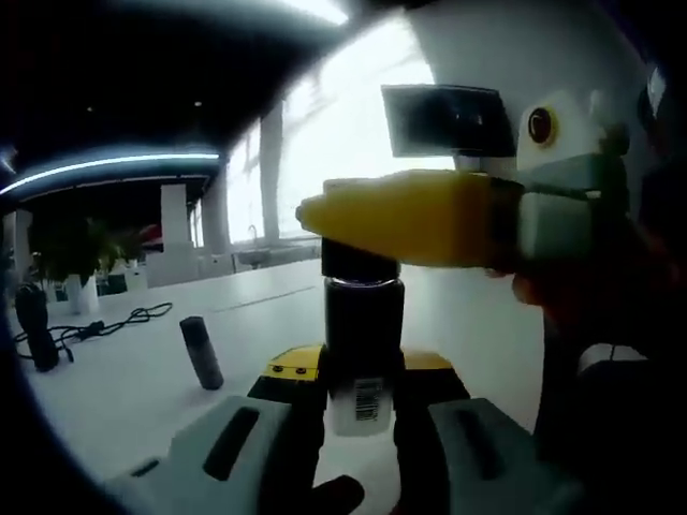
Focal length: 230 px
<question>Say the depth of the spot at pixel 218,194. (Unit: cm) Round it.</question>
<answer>431</answer>
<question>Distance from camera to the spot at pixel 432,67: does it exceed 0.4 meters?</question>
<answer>Yes.</answer>
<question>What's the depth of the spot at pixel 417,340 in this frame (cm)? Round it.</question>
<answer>27</answer>
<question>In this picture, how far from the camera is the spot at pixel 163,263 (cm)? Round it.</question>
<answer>100</answer>
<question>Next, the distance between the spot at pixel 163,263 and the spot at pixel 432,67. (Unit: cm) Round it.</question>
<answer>207</answer>
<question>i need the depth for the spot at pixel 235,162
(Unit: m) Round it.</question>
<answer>3.49</answer>
